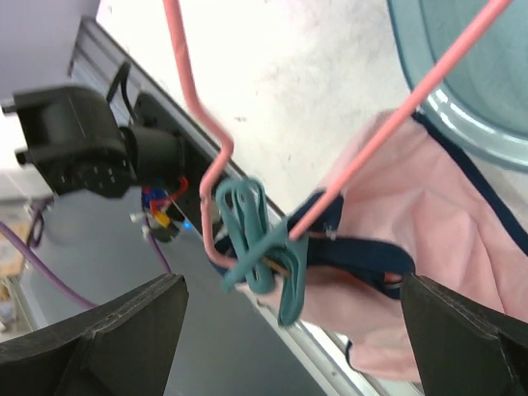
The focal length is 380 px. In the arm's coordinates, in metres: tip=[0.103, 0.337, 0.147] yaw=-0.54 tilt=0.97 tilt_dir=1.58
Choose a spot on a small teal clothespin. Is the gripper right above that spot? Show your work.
Small teal clothespin: pixel (262, 248)
Spot straight below the gripper: (304, 273)
Gap right in the image ≈ -0.015 m
Gap up in the image ≈ 0.010 m
Image right, in the arm's axes = (cos(yaw), sin(yaw)) = (cos(-0.54), sin(-0.54)) = (0.858, -0.514)
Image up, in the arm's axes = (-sin(yaw), cos(yaw)) = (0.514, 0.858)
Move = gap right * image right + gap up * image up = -0.015 * (0.858, -0.514) + 0.010 * (0.514, 0.858) = (-0.008, 0.016) m
Goal = tip + move = (0.103, 0.337) + (-0.008, 0.016) = (0.095, 0.353) m
Length of the move = sqrt((-0.008)^2 + 0.016^2) = 0.018 m
Lined up (within 0.02 m)? 0.018 < 0.02, so yes
